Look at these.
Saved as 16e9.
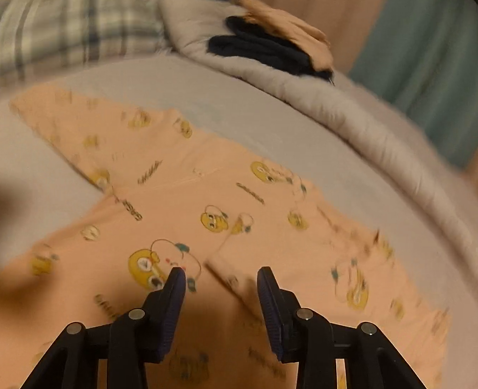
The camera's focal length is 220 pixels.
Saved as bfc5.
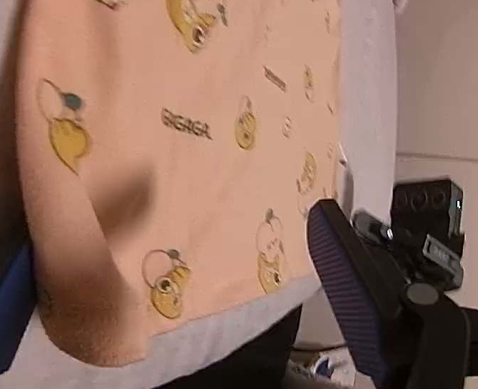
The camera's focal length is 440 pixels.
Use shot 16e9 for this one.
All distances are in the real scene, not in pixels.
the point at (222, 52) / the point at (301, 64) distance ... 188 mm.
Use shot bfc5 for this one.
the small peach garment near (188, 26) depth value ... 175 mm.
